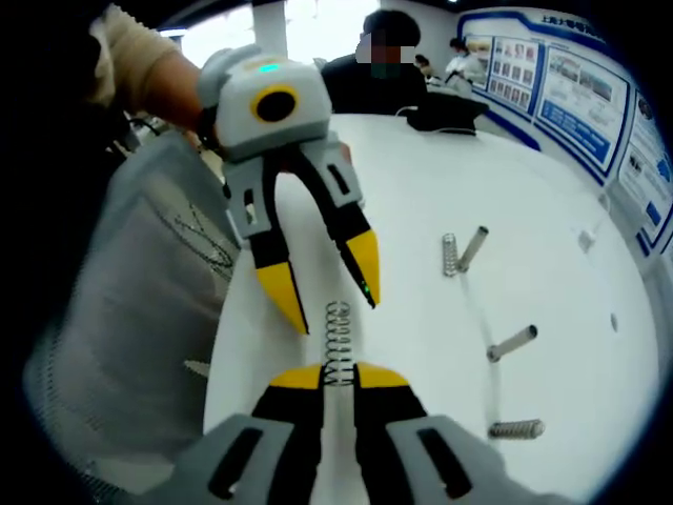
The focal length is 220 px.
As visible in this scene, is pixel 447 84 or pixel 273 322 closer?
pixel 273 322

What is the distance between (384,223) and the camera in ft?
0.840

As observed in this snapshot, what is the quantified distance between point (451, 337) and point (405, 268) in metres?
0.082

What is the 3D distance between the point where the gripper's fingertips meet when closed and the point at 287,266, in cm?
6.8

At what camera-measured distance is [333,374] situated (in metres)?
0.118

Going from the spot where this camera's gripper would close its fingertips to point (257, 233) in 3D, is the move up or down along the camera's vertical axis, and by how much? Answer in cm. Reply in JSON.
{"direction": "up", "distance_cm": 7.9}

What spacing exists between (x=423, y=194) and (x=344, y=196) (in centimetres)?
20.0

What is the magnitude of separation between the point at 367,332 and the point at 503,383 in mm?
141

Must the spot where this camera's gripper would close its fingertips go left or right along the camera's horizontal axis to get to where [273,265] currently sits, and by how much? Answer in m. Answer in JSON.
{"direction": "left", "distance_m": 0.044}

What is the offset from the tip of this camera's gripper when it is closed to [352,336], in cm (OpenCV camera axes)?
(0.7, 0.1, 5.0)

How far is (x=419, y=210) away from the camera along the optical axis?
10.66 inches

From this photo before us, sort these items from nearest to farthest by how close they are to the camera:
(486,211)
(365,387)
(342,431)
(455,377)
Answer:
1. (365,387)
2. (342,431)
3. (455,377)
4. (486,211)

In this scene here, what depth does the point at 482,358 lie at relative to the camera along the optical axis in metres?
0.153

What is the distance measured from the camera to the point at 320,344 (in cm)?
17.2

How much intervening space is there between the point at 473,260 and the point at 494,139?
2.020 ft

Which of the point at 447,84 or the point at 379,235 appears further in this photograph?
the point at 447,84

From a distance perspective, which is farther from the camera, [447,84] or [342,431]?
[447,84]

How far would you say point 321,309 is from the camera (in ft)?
0.627

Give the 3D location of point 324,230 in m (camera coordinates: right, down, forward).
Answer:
(-0.018, -0.033, 0.250)

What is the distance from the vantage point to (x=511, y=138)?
195.7cm

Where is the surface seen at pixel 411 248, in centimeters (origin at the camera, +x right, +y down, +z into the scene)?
(7.8, -1.2, 23.2)

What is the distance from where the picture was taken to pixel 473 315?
0.592 feet

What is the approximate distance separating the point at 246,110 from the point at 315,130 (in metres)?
0.055

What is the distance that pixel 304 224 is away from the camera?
258mm

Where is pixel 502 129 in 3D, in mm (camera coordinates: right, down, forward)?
(2320, -1863, 2101)

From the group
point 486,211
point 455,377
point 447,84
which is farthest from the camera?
point 447,84

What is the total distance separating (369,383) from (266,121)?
148 mm
